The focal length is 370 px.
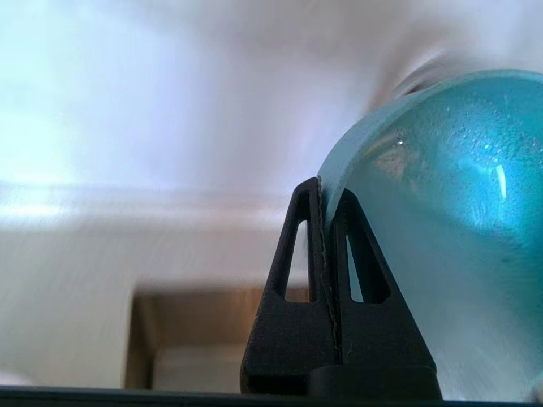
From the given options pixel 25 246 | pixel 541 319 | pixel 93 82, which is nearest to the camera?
pixel 541 319

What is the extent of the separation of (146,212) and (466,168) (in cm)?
39.7

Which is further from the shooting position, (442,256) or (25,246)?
(25,246)

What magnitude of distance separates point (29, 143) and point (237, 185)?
0.732 ft

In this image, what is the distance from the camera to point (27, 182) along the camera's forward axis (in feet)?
1.338

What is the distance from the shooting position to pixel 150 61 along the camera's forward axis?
32.9cm

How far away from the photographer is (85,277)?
42.8 centimetres

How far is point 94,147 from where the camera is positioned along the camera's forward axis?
389 mm

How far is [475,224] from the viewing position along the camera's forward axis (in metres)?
0.163

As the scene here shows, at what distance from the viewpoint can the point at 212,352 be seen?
1.888ft

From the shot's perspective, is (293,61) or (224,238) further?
(224,238)

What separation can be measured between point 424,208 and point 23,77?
342 millimetres

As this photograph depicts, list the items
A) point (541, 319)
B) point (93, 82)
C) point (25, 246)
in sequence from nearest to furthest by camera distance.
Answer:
point (541, 319) → point (93, 82) → point (25, 246)

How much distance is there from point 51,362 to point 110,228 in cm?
16.9

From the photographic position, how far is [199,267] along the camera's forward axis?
46.6 cm

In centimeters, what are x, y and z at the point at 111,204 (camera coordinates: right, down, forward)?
(-19.6, 0.2, 45.3)

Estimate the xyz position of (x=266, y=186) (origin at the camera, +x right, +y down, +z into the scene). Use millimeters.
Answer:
(-6, -21, 476)

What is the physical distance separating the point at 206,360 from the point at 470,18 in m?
0.565

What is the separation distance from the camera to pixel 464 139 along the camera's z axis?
0.501ft

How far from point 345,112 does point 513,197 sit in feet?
0.897

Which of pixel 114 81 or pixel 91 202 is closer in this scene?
pixel 114 81

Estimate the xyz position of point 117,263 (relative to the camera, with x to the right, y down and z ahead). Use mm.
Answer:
(-186, 73, 449)

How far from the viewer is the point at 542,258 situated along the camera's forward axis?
143 millimetres
